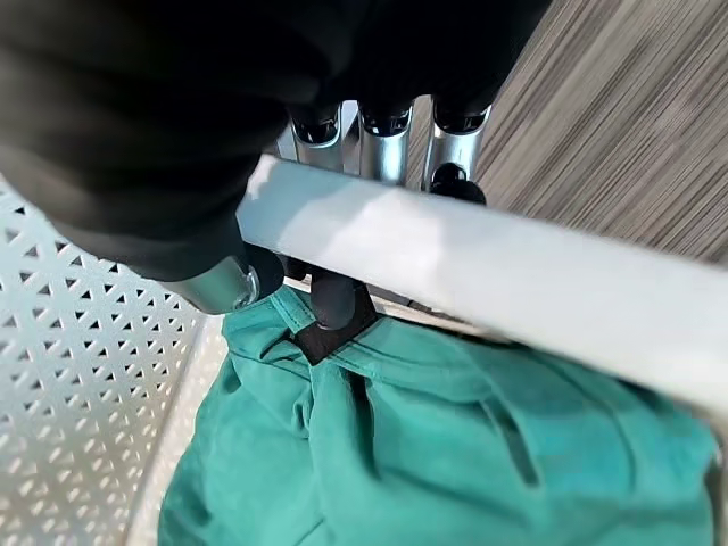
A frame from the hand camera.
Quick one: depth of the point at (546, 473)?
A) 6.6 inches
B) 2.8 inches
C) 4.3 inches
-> C) 4.3 inches
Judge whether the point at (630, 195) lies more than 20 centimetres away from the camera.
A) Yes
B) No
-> A) Yes
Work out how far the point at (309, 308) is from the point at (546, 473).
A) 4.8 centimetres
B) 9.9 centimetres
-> B) 9.9 centimetres
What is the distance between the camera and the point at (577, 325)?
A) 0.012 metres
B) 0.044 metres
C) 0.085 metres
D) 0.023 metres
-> C) 0.085 metres
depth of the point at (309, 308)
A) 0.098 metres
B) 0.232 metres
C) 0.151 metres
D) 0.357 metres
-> C) 0.151 metres
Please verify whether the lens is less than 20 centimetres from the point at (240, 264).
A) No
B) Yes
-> B) Yes
